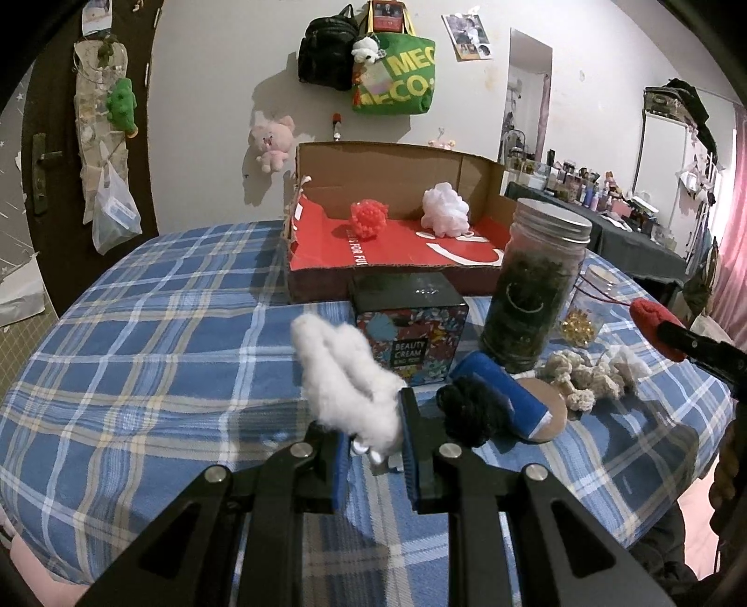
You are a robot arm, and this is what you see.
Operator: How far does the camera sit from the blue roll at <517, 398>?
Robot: 15.8 centimeters
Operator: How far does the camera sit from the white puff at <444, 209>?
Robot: 41.1 centimeters
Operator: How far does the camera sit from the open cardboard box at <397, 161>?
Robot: 42.6 centimeters
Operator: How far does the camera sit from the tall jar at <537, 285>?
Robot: 16.6 centimeters
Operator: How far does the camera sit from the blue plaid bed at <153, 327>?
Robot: 21.6 centimeters
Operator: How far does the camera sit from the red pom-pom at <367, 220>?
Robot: 37.8 centimeters
